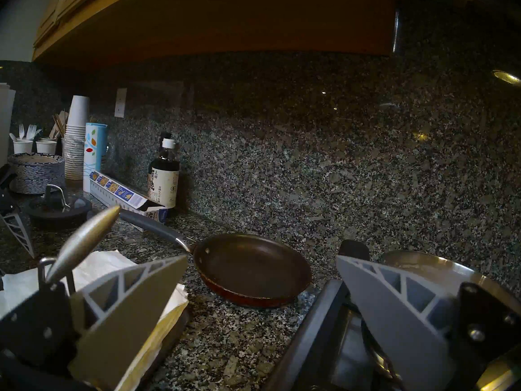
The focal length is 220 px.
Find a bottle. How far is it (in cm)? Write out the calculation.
Position in the image: (163, 170)
Edges: (148, 170), (178, 174)
Span in the image = √((178 - 148)² + (174 - 170)²) = 30 px
True span ≈ 7.9 cm
Depth = focal length × true span / span in the image = 220 × 7.9 / 30 = 57.9 cm
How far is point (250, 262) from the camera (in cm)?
42.5
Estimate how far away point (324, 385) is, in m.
0.19
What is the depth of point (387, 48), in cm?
35.1
